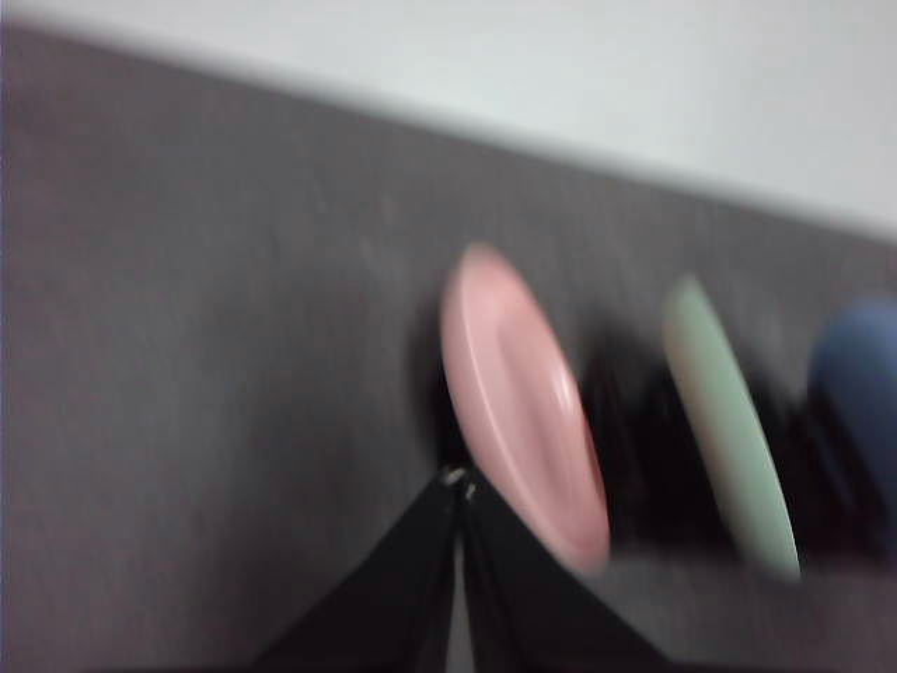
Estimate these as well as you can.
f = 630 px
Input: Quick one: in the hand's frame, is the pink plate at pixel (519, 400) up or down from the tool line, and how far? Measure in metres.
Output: 0.113 metres down
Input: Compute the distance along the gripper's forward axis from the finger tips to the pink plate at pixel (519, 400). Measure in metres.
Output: 0.269 metres
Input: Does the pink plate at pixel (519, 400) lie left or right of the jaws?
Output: right
